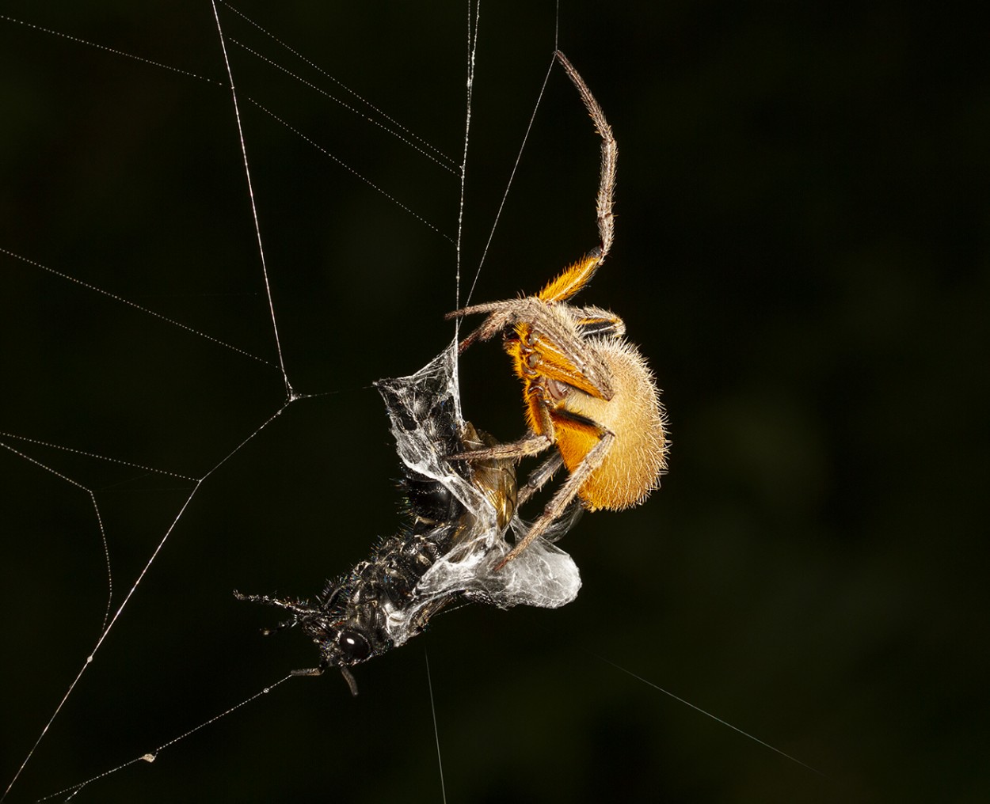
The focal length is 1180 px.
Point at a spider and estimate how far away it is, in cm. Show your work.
Location: (578, 379)
Opposite edges: (558, 51), (590, 510)
Size in the image = √((590 − 558)² + (510 − 51)²) = 460 px
Real size ≈ 3.3 cm
Distance = focal length × real size / size in the image = 1180 × 3.3 / 460 = 8.5 cm
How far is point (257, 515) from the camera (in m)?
0.101
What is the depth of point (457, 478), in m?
0.079
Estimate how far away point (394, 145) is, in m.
0.103
